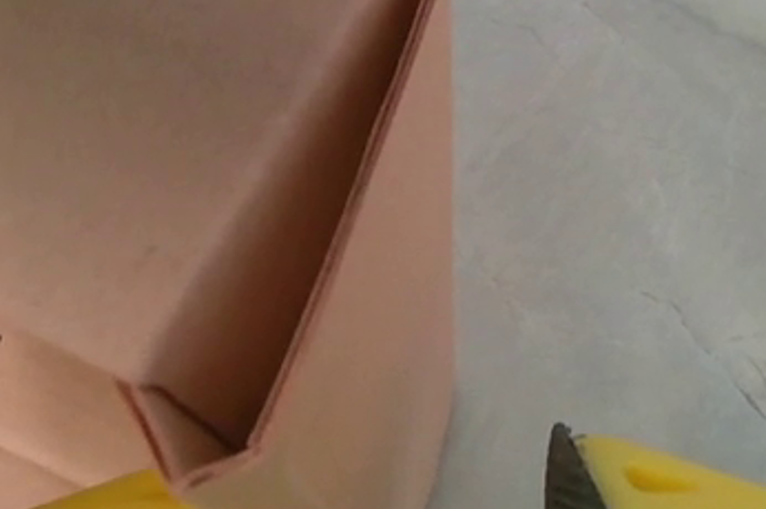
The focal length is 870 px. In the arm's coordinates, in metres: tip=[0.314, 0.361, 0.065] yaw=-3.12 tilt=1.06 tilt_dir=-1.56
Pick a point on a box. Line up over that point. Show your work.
Box: pixel (118, 100)
Spot straight below the gripper: (419, 506)
Gap right in the image: about -0.021 m
Gap up in the image: about 0.012 m
Image right, in the arm's axes = (cos(yaw), sin(yaw)) = (cos(-3.12), sin(-3.12)) = (-1.000, -0.022)
Image up, in the arm's axes = (-sin(yaw), cos(yaw)) = (0.022, -1.000)
Move = gap right * image right + gap up * image up = -0.021 * (-1.000, -0.022) + 0.012 * (0.022, -1.000) = (0.021, -0.012) m
Target = tip + move = (0.314, 0.361) + (0.021, -0.012) = (0.335, 0.349) m
Distance to move = sqrt(0.021^2 + (-0.012)^2) = 0.024 m
Lined up before the move (within 0.02 m)? 0.024 >= 0.02, so no
